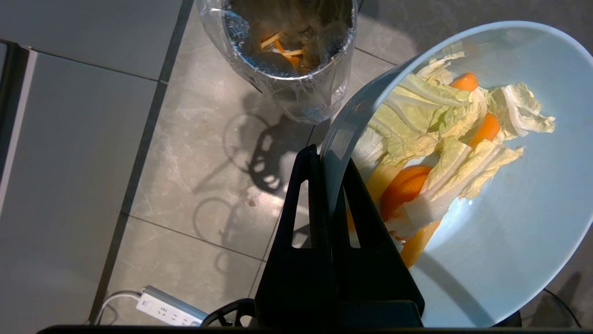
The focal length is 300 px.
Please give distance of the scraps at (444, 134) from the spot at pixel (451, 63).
~2.6 cm

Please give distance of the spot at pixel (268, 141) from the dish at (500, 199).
~63.3 cm

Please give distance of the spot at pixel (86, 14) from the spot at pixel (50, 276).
~42.6 cm

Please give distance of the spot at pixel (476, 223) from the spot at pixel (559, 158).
~5.3 cm

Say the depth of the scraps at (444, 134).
~11.5 cm

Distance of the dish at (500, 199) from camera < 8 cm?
no

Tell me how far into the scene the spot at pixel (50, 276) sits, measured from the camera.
~50.6 cm

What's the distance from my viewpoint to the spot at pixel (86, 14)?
~37.5 cm

